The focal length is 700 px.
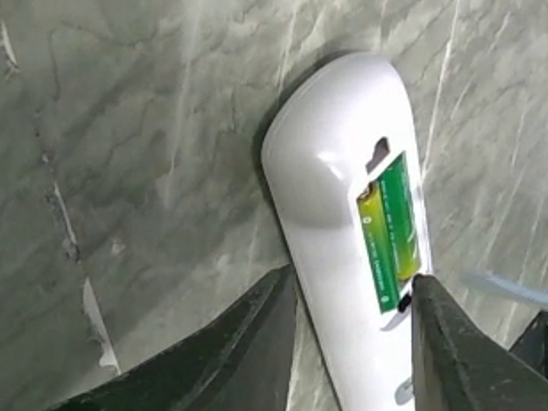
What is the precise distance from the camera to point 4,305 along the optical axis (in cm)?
13.0

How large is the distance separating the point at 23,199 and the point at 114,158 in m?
0.018

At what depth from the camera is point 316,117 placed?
0.157 m

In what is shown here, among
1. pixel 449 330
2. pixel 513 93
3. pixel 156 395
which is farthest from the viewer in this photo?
pixel 513 93

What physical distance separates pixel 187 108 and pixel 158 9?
0.84 inches

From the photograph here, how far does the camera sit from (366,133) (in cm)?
16.2

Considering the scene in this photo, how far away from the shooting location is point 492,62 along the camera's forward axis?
0.243 m

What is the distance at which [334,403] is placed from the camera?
233mm

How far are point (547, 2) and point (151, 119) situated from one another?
0.189m

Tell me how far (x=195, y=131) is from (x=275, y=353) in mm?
50

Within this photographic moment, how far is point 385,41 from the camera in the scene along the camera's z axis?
0.190m

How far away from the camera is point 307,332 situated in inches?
8.12

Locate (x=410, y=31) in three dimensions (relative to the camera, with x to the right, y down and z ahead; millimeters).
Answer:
(40, -51, 198)

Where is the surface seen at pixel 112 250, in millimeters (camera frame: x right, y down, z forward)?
(-31, 9, 144)

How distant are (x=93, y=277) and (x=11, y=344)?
0.061 ft

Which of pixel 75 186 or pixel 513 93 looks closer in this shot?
pixel 75 186

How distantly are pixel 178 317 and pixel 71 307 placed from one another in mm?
29

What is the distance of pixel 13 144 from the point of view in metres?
0.122

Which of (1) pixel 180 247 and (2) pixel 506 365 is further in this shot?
(1) pixel 180 247

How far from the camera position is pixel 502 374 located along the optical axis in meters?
0.087

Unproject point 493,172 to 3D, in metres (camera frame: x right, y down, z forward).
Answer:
(0.089, -0.013, 0.273)

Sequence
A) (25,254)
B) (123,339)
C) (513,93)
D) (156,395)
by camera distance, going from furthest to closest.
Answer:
(513,93)
(123,339)
(25,254)
(156,395)

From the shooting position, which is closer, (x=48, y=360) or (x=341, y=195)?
(x=48, y=360)
